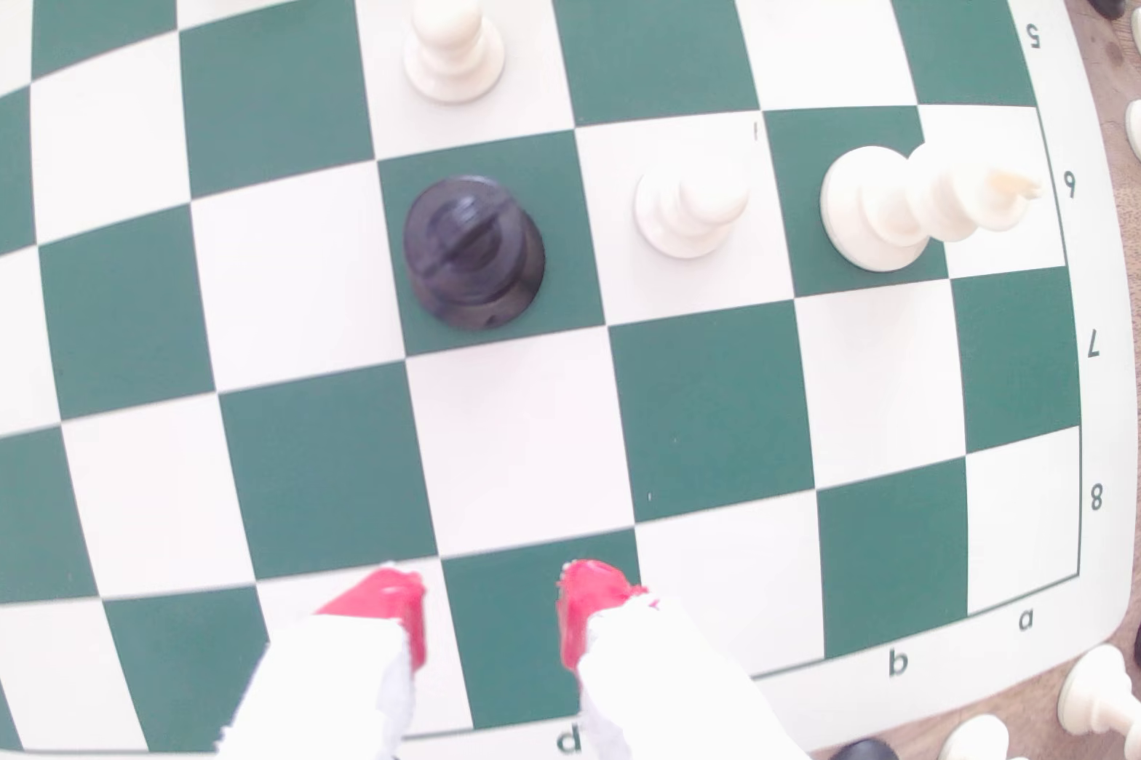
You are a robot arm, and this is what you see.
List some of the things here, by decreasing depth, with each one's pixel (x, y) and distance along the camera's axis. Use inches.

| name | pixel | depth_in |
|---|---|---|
| white chess pawn | [688, 214] | 5.8 |
| white chess pawn | [880, 208] | 5.6 |
| white chess pawn | [454, 54] | 5.3 |
| black chess pawn | [475, 260] | 4.7 |

